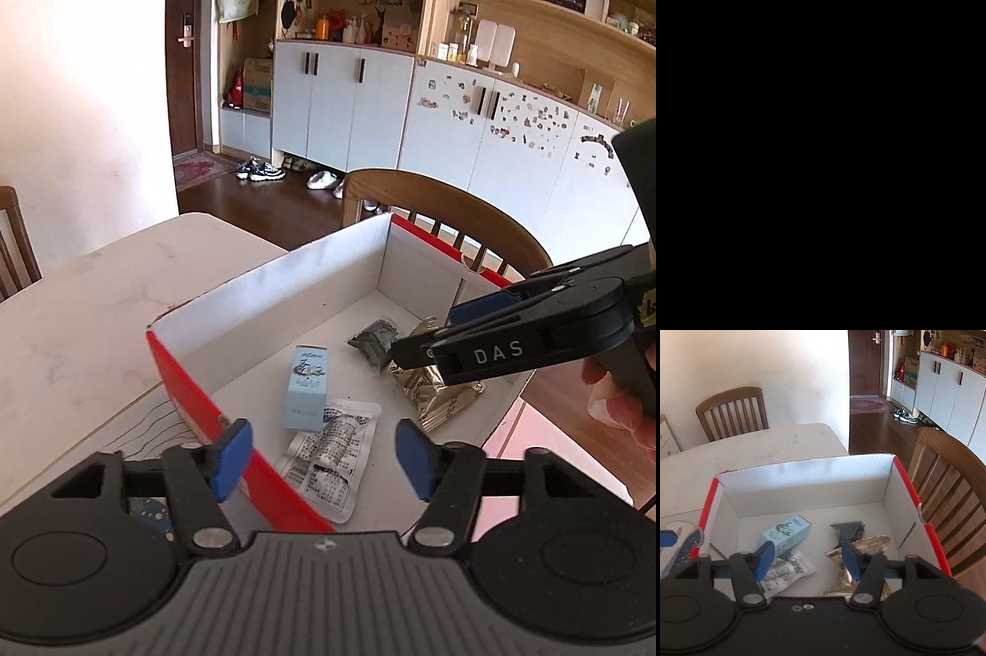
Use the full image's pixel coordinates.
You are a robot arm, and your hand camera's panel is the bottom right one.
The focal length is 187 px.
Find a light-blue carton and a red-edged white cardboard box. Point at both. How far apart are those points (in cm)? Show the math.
Light-blue carton: at (785, 534), depth ≈ 25.6 cm
Red-edged white cardboard box: at (803, 478), depth ≈ 27.3 cm
Difference in the image plane ≈ 8.3 cm
Depth difference = 27.3 - 25.6 = 1.7 cm
Straight-line distance = √(difference in the image plane² + depth difference²) = √(8.3² + 1.7²) = 8.5 cm
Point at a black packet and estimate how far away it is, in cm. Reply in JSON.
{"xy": [849, 528], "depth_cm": 27.2}
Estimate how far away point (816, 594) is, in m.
0.234
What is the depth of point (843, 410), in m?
1.164
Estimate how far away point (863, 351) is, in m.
1.947
